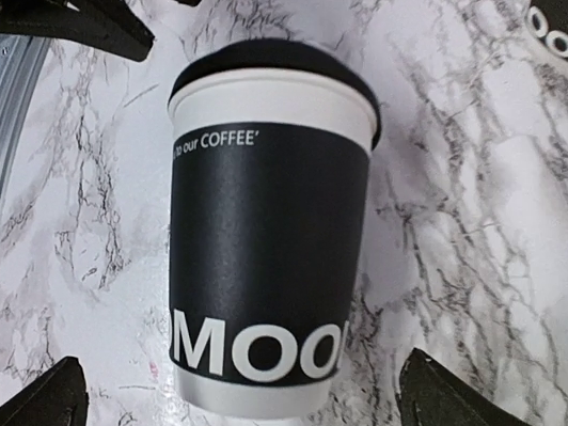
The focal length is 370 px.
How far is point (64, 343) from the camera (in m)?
0.19
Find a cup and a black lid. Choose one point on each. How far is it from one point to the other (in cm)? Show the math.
Cup: pixel (275, 123), depth ≈ 10.8 cm
Black lid: pixel (273, 53), depth ≈ 11.2 cm
Difference in the image plane ≈ 2.4 cm
Depth difference = 11.2 - 10.8 = 0.4 cm
Straight-line distance = √(difference in the image plane² + depth difference²) = √(2.4² + 0.4²) = 2.4 cm
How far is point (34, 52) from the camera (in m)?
0.32
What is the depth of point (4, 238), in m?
0.24
